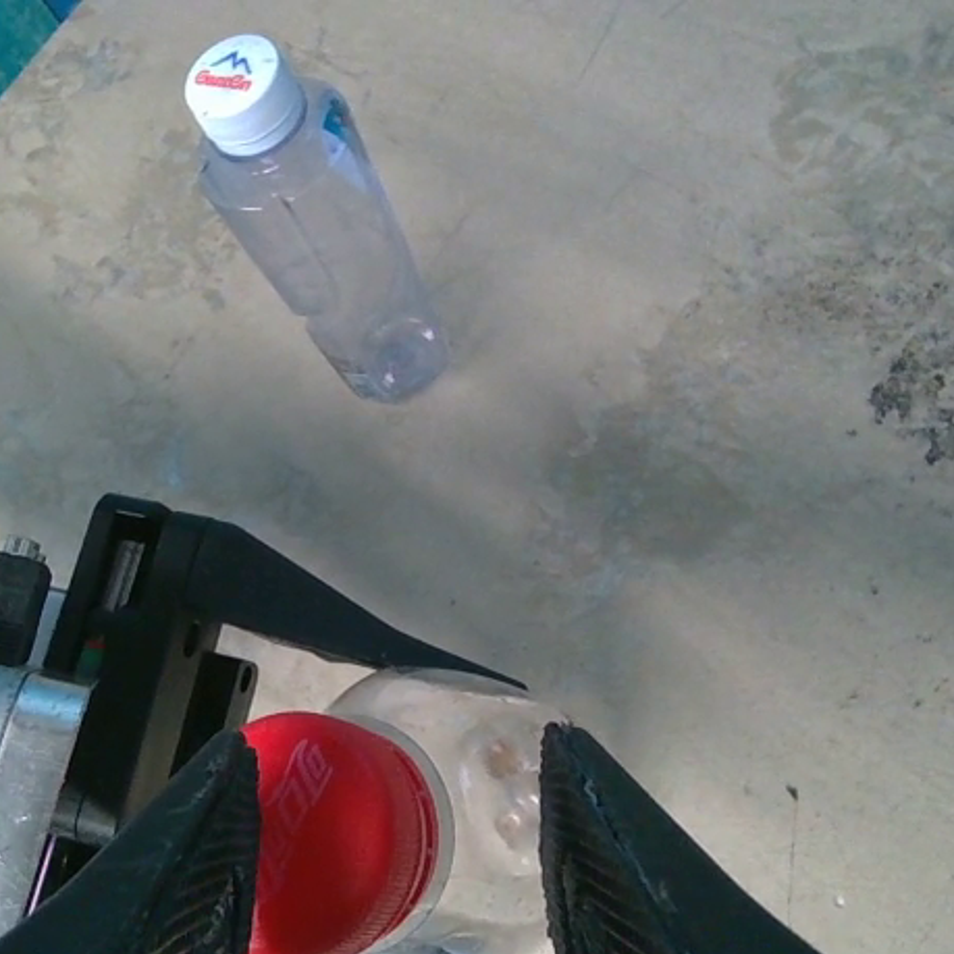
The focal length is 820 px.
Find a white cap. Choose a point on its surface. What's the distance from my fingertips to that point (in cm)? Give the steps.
Where the fingertips would meet: at (401, 771), depth: about 9.6 cm
White cap: at (244, 92), depth: about 23.7 cm
Forward = object depth - fingertip depth = 23.7 - 9.6 = 14.1 cm
Right of the fingertips: about -4.4 cm
Down from the fingertips: about -15.0 cm
Straight-line distance = sqrt(forward^2 + right^2 + down^2) = sqrt(14.1^2 + (-4.4)^2 + (-15.0)^2) = 21.1 cm
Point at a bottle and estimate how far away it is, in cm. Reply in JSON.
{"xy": [289, 177], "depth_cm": 25.8}
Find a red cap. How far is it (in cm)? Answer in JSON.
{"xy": [350, 840], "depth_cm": 11.0}
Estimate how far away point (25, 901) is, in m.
0.12
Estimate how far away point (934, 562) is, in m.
0.30
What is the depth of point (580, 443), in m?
0.36
